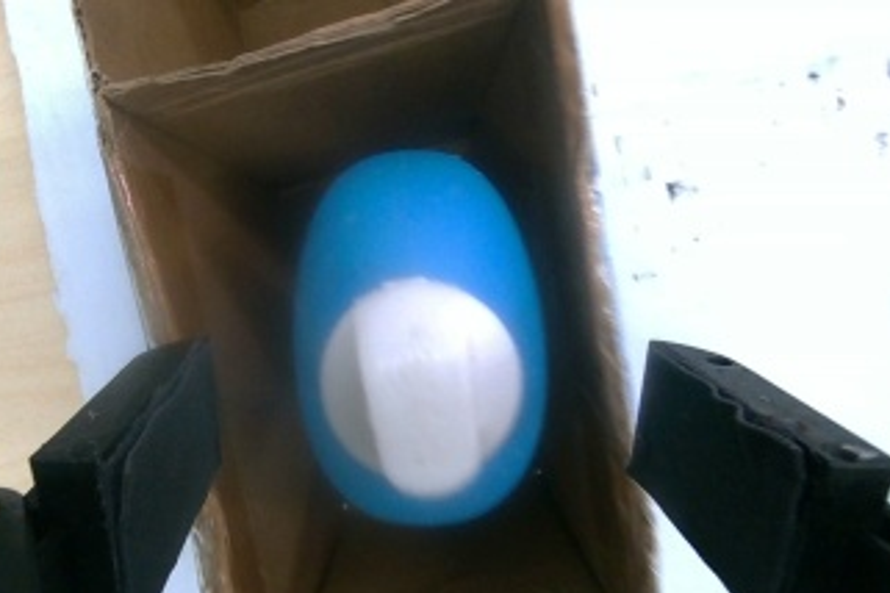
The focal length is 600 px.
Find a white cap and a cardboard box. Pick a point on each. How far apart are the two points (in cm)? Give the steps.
White cap: at (420, 361), depth ≈ 9.7 cm
Cardboard box: at (256, 90), depth ≈ 13.9 cm
Gap in the image plane ≈ 7.0 cm
Depth gap = 13.9 − 9.7 = 4.2 cm
Total distance = √(gap in the image plane² + depth gap²) = √(7.0² + 4.2²) = 8.2 cm
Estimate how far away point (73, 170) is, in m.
0.310
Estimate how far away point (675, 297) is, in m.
0.275
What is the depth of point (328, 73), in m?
0.139
